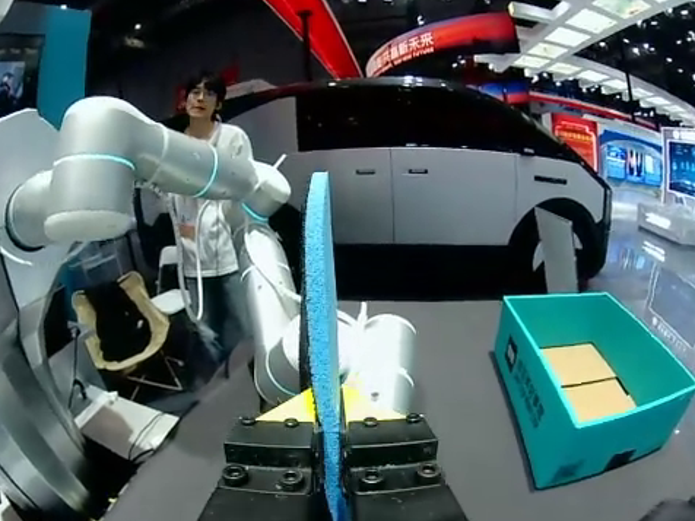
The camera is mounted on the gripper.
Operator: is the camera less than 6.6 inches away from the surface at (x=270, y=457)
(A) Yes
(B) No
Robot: A
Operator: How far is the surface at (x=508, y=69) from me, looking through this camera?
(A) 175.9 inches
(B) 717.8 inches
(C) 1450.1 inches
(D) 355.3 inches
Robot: A
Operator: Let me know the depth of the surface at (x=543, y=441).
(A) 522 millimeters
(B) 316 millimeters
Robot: B
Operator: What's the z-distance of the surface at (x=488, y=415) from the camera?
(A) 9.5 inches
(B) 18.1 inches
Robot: B
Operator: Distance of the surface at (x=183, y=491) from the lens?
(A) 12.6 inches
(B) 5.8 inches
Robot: A
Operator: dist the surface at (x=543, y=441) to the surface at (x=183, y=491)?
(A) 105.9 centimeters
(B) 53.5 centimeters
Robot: B
